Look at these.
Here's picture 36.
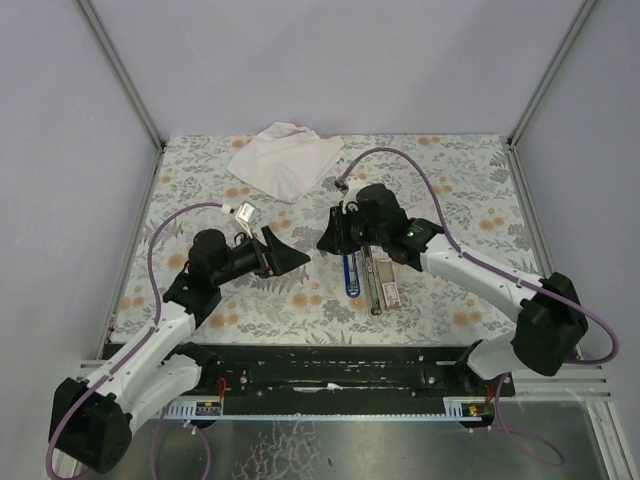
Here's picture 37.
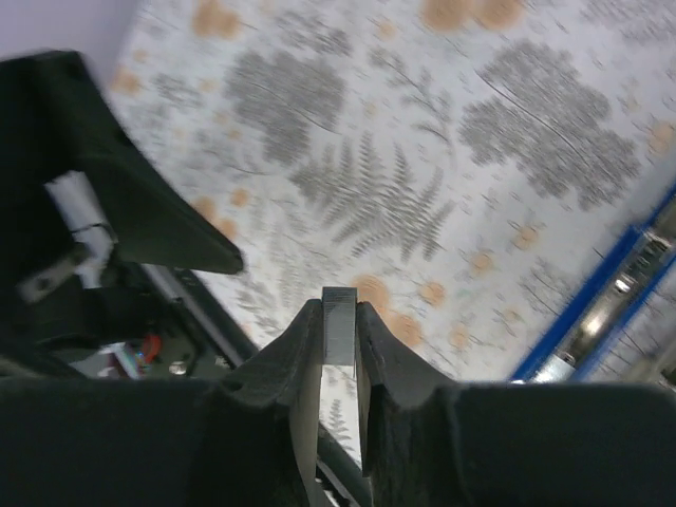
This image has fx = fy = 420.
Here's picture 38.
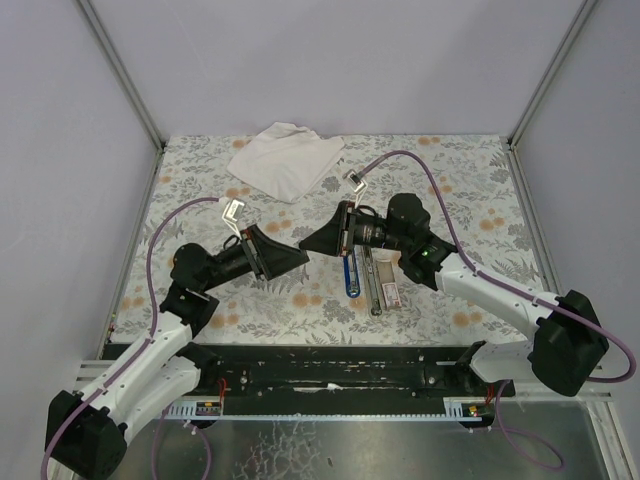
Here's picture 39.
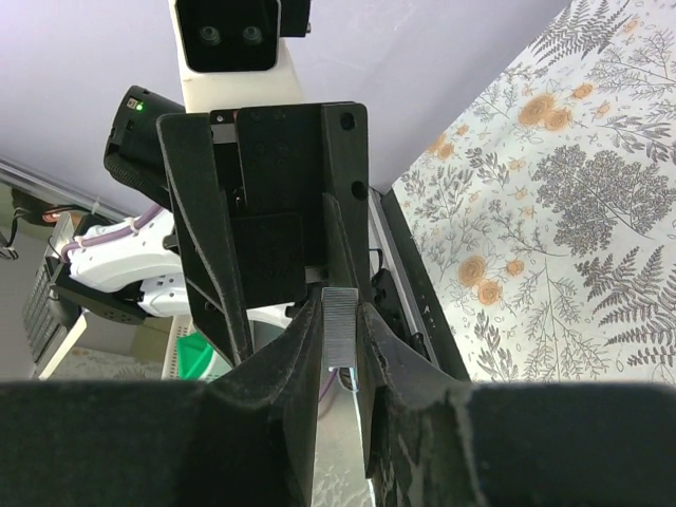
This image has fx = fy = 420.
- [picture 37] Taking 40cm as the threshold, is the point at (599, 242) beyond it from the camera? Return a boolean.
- false
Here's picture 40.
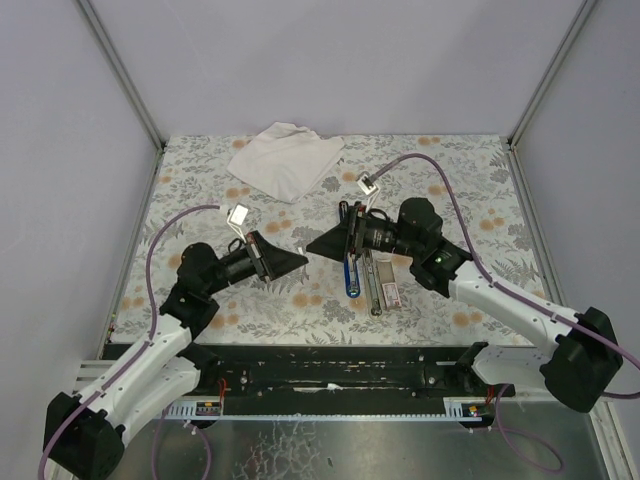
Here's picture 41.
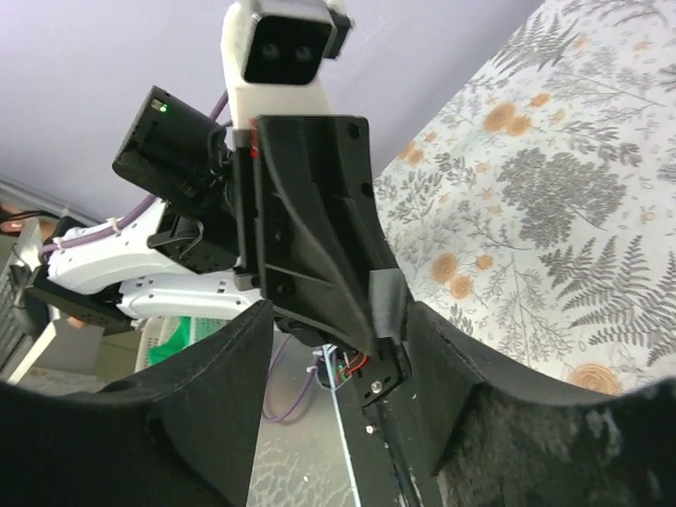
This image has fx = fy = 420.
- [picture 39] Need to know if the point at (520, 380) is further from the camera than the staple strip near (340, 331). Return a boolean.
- true
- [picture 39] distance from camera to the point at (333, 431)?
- 56.4cm
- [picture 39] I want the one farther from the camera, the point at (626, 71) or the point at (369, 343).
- the point at (626, 71)
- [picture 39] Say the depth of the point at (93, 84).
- 58.0cm
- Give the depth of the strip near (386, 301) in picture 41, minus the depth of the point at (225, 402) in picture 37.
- 14.8cm
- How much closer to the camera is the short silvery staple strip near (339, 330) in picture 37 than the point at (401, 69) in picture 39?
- 48.0cm
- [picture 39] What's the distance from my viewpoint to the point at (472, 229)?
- 51.6cm
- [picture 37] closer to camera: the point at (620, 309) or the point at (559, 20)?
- the point at (620, 309)
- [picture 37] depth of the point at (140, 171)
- 18.6cm
